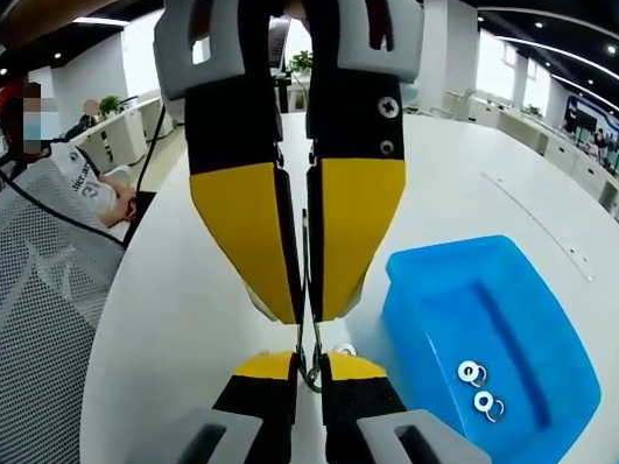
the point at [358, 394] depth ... 6.7 cm
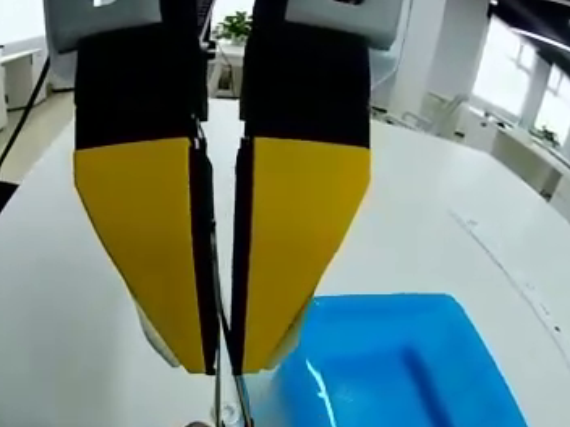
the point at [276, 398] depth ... 17.4 cm
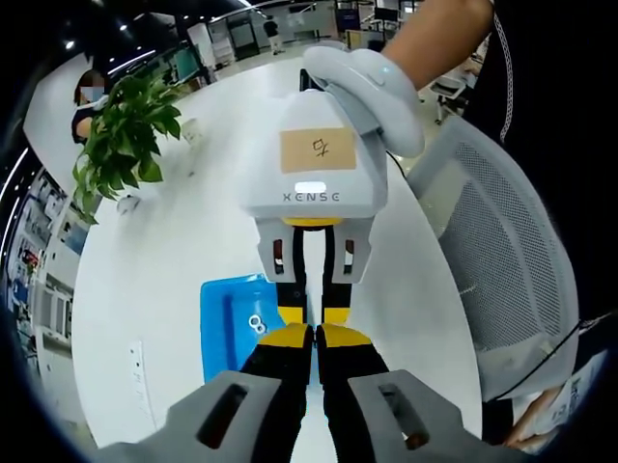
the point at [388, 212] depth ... 32.5 cm
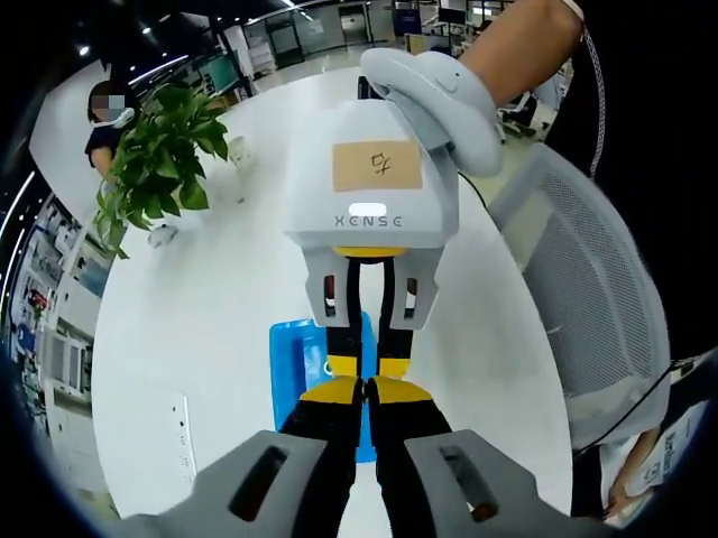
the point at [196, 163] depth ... 35.8 cm
